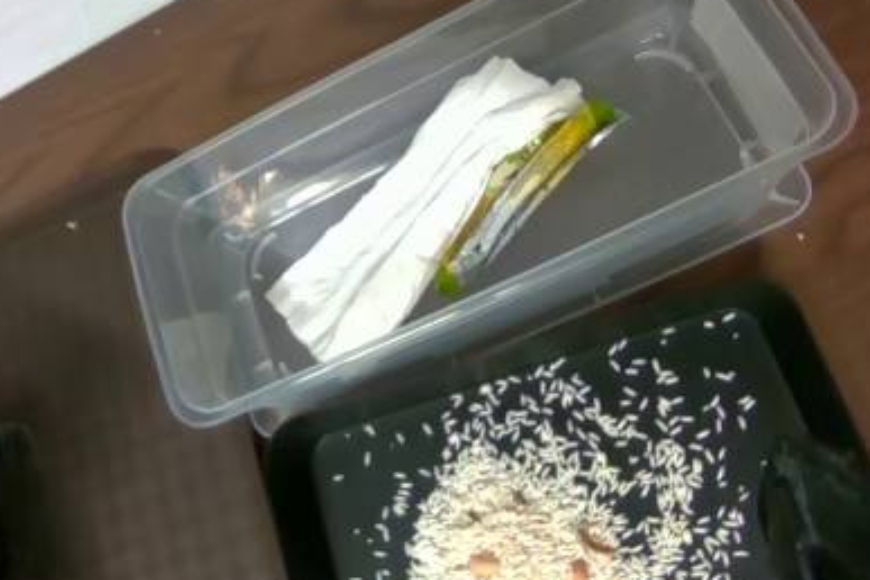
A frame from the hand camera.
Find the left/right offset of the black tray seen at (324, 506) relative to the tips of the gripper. left 3.8 centimeters
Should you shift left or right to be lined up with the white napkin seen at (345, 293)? left
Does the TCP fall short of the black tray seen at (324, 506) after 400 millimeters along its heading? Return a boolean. false
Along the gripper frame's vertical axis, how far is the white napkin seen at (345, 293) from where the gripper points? down 13.5 centimeters
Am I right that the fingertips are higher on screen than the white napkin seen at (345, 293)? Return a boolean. false
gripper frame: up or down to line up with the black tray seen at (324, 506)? down
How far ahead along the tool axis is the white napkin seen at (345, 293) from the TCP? 28.5 centimeters
